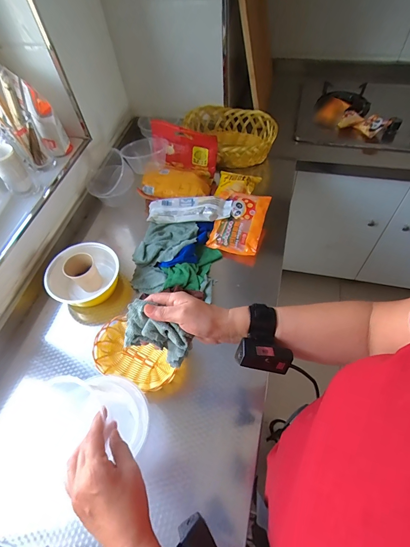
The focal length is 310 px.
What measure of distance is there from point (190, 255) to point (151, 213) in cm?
18.5

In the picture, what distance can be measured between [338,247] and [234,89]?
755 mm

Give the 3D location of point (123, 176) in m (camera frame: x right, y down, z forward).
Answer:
(-0.248, -0.297, 0.949)

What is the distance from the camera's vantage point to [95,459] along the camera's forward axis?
0.325m

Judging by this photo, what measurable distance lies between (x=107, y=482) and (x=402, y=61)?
5.079ft

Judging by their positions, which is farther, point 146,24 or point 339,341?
point 146,24

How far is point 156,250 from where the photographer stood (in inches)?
31.02

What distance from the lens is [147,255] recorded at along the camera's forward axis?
0.780 metres

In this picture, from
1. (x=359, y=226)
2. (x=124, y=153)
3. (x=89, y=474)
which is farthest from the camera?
(x=359, y=226)

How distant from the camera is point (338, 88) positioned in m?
1.158

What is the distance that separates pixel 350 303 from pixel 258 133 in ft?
2.781

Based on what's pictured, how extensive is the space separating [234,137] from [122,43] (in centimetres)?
45.8

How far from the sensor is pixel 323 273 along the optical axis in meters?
1.509

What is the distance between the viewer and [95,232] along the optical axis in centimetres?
110.1

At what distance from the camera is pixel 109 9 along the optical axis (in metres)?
0.920

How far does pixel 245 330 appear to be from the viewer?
407 millimetres

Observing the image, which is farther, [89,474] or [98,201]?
[98,201]

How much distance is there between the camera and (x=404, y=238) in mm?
1199

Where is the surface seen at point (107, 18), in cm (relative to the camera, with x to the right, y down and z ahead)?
(-28.7, -75.3, 93.3)

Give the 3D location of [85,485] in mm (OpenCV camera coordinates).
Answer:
(-125, 222, 312)

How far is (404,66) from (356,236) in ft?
2.045

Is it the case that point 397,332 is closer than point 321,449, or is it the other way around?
point 321,449

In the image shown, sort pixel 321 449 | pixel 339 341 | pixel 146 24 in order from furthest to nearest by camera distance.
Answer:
pixel 146 24 → pixel 339 341 → pixel 321 449
